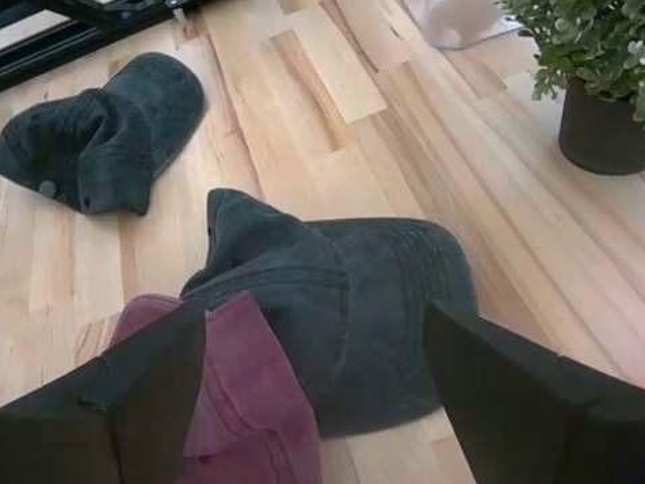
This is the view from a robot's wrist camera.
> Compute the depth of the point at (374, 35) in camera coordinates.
0.471 meters.
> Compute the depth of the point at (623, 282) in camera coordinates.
0.296 meters.
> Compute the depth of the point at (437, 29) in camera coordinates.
0.449 meters.
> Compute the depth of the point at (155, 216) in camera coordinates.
0.395 meters.
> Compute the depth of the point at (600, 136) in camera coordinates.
0.307 meters.
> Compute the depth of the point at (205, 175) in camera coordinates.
0.411 meters.
